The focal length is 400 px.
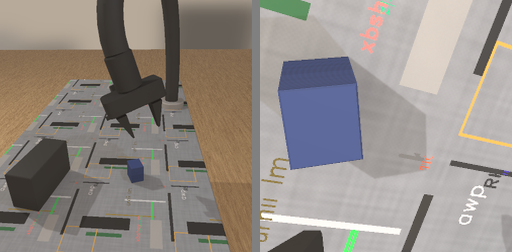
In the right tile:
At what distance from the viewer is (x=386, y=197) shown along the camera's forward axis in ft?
0.742

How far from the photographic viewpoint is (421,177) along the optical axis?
225 mm

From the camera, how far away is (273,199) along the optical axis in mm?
214

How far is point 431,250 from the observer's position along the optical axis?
249 mm

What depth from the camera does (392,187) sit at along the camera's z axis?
0.224m

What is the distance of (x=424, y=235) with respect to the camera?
243mm

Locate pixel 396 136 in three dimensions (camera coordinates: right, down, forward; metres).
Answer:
(0.006, 0.005, 0.211)

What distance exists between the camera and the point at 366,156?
21.3cm

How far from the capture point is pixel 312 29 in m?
0.180

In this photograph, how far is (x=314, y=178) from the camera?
21.3 centimetres
